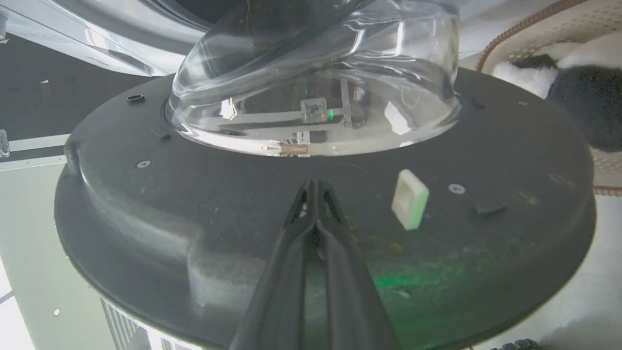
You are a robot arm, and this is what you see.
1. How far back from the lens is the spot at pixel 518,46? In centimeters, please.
36
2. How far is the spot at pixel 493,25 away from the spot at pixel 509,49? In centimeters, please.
8
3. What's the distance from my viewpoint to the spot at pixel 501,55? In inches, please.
15
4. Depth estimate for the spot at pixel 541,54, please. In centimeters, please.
36
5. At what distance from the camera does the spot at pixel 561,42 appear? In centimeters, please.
33
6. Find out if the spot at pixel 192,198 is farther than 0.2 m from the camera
Nope
